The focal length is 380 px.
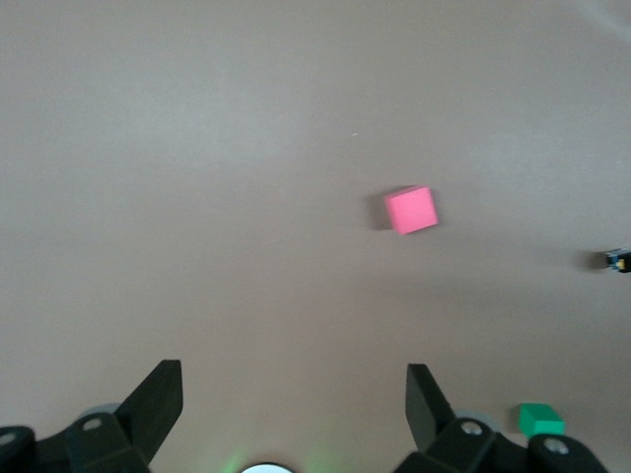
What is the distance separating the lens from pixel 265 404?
0.712 m

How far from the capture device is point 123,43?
1.985ft

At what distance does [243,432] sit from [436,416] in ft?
2.320

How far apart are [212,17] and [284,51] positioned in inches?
4.89

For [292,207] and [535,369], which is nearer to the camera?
[292,207]

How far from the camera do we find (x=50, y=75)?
2.024 ft

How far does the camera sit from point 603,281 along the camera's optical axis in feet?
2.147

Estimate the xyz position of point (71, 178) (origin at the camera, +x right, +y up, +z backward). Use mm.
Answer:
(-421, 106, -646)

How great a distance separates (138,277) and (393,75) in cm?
55.2

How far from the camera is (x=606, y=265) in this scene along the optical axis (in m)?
0.649

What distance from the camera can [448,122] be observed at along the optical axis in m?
0.614

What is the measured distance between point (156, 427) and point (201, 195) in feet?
1.818

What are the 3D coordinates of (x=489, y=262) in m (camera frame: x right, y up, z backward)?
(0.293, -0.038, -0.654)

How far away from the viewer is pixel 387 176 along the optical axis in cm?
63.2

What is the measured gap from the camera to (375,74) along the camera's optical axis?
60.4 centimetres

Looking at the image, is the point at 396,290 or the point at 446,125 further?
the point at 396,290

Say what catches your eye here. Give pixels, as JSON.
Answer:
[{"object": "button", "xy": [618, 260]}]
